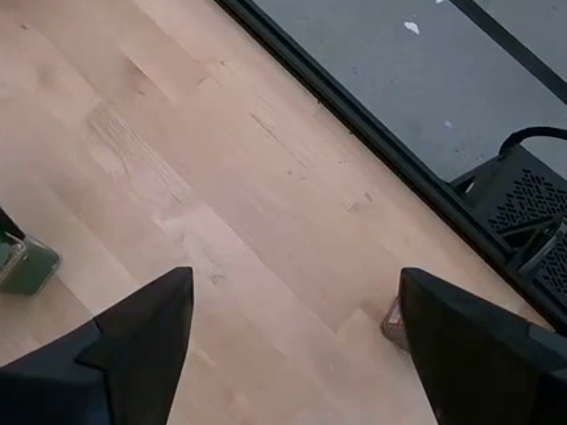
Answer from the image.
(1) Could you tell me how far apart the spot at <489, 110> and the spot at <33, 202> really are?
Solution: 58.0 inches.
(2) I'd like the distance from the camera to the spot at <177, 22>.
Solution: 17.1 inches.
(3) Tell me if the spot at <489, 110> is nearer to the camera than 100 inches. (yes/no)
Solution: Yes.
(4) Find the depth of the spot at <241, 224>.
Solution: 15.6 inches.
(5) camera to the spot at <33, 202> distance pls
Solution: 14.6 inches.
